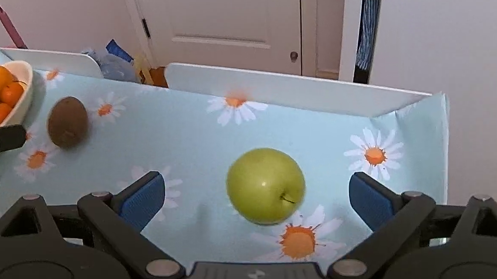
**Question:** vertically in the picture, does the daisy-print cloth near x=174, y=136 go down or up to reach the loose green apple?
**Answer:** down

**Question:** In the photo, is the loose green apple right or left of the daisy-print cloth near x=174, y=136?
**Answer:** right

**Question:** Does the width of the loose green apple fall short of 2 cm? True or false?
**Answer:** false

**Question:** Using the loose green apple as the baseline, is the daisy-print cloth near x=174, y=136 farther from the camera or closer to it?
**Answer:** farther

